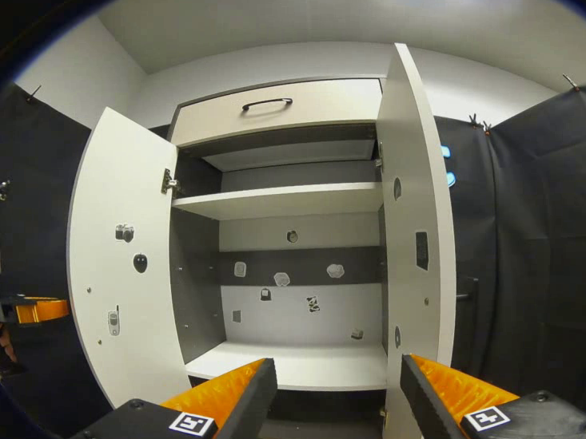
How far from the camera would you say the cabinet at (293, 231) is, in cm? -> 82.8 centimeters.
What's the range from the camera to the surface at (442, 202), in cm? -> 20.1 centimeters.
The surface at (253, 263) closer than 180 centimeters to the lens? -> Yes.
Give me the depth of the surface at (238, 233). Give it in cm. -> 85.4 centimeters.
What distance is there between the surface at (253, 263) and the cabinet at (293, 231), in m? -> 0.176 meters.
